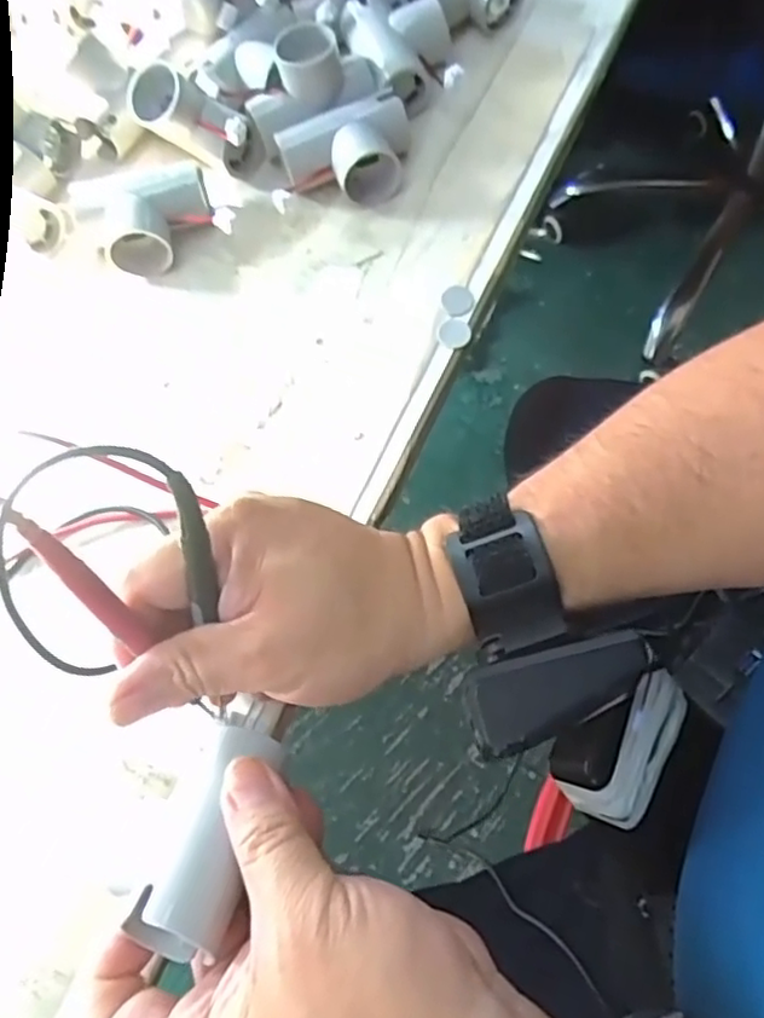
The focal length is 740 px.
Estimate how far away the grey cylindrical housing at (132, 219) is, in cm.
42.3
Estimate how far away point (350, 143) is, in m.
0.41
